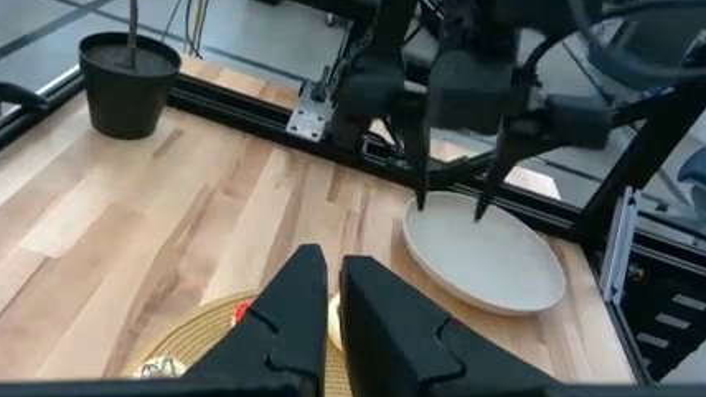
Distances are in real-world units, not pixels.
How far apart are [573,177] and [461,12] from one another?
2710mm

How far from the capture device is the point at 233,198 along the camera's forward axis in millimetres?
613

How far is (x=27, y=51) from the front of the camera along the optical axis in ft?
7.725

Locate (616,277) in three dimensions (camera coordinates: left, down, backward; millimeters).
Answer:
(-325, 98, -714)

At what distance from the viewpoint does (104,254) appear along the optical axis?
482mm

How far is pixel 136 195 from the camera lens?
561 mm

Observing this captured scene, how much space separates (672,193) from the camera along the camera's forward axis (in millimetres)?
2855

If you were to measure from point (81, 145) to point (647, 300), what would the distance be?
79.8 centimetres

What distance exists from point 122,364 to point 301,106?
489 millimetres

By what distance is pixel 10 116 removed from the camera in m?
0.573

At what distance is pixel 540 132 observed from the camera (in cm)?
39.6

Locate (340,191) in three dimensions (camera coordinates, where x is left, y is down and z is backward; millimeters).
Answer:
(19, -9, -697)

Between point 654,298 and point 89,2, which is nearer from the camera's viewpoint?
point 654,298

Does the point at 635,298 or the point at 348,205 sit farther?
the point at 635,298

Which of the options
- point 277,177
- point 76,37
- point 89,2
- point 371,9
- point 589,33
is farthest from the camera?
point 89,2

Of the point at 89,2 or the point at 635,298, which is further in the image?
the point at 89,2

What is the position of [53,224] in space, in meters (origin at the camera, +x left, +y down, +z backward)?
(0.290, 0.026, -0.487)

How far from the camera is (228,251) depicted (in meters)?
0.542

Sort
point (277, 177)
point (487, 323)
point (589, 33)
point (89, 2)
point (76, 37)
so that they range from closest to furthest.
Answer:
point (589, 33)
point (487, 323)
point (277, 177)
point (76, 37)
point (89, 2)

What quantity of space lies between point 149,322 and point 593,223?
0.602m

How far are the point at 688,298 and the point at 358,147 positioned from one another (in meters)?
0.509

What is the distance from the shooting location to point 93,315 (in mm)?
428

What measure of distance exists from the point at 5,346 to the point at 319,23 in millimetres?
3725
